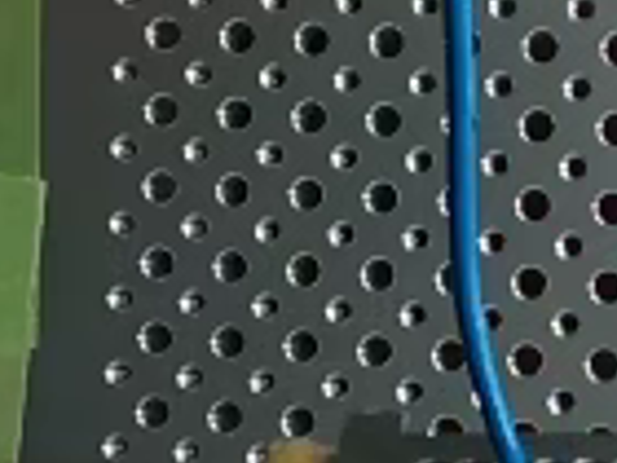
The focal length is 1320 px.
> What's the distance from my viewpoint to the spot at x=222, y=253? Answer in m.
Approximately 0.352 m.
> How far into the scene is the spot at x=46, y=257, counting from the camera? Answer in m.
Approximately 0.366 m.
> Is the gap between the camera and the spot at x=284, y=72 smaller than 0.2 m?
No.
> Depth to the spot at x=588, y=350, please. Answer in m.
Approximately 0.322 m.
> Length of the straight line joining the spot at x=284, y=72 and the spot at x=46, y=257? Answer in m.
Approximately 0.080 m.
> Kindly provide the distance between the spot at x=222, y=253 and the spot at x=174, y=262. Answer in m.
Approximately 0.015 m.
> how about the spot at x=174, y=262, is it farther than 0.2 m from the camera
Yes.
> How far back from the lens is the spot at x=354, y=275? Answer in m.
Approximately 0.341 m.
